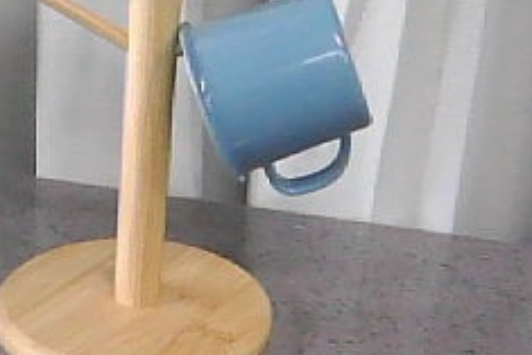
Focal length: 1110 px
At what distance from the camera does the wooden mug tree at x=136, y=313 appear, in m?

Approx. 0.525 m

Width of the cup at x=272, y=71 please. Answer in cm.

Approx. 6.6 cm

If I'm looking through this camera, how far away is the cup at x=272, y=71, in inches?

Approx. 18.3 in

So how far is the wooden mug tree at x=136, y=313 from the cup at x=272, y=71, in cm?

Approx. 13.9 cm

